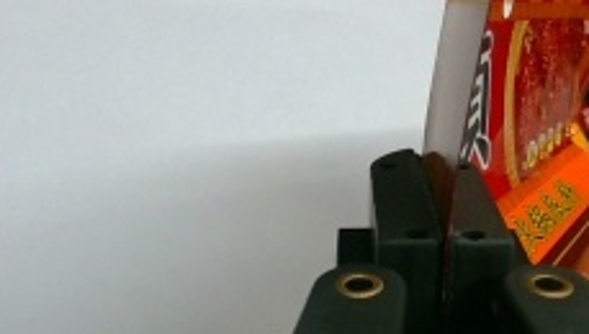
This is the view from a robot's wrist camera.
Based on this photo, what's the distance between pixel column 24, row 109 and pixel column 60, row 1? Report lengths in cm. Around 8.0 cm, point to point.
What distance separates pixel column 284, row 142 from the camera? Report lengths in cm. It's 27.1 cm away.
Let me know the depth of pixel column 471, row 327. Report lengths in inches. Estimated at 3.2 in.
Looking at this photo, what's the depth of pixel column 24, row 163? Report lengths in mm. Roughly 217 mm from the viewpoint.
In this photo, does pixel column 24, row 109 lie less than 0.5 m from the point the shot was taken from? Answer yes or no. Yes.
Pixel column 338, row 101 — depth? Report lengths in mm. Looks like 309 mm.
